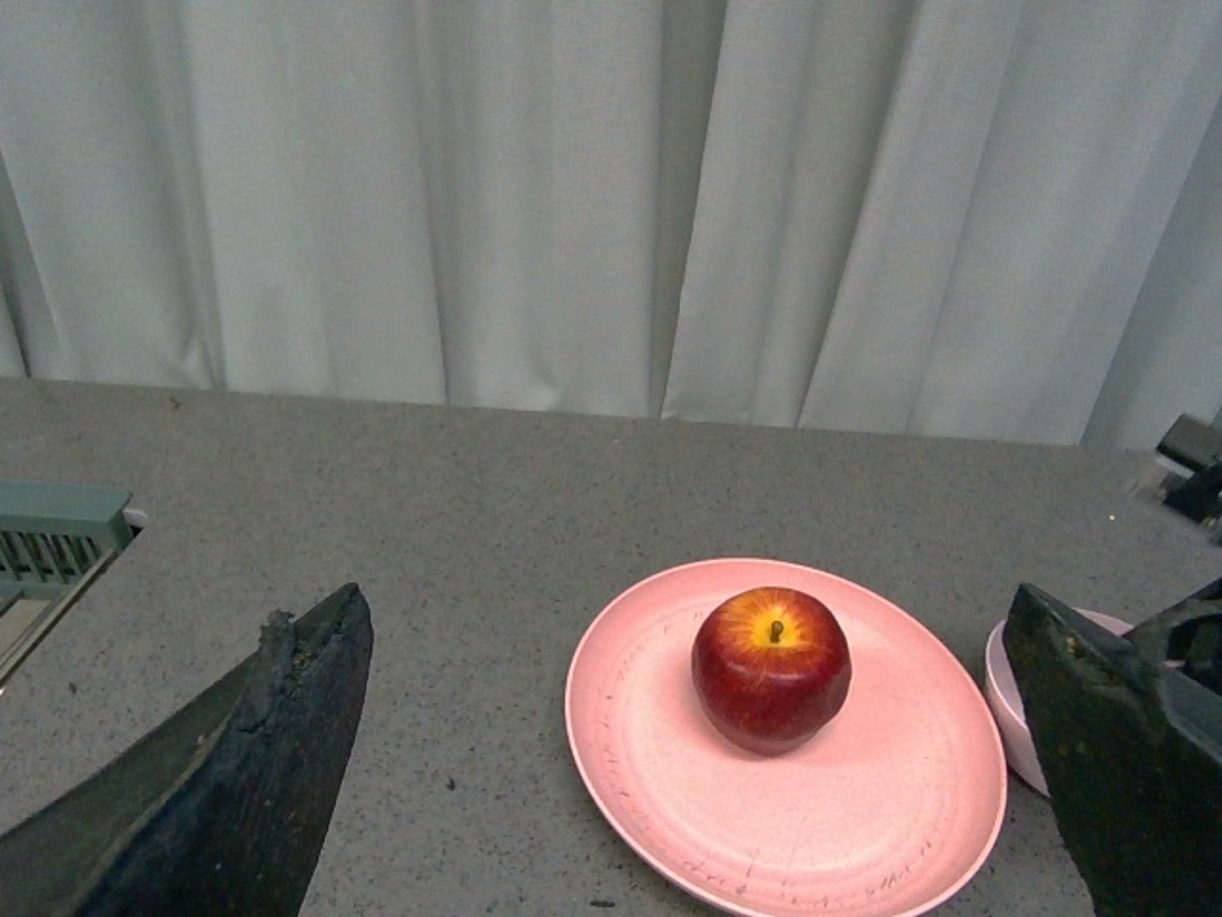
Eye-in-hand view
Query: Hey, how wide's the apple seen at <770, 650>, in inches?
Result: 3 in
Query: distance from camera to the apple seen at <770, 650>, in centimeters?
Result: 37 cm
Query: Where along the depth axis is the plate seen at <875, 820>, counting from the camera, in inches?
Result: 15 in
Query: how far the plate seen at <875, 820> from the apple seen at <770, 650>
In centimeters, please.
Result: 10 cm
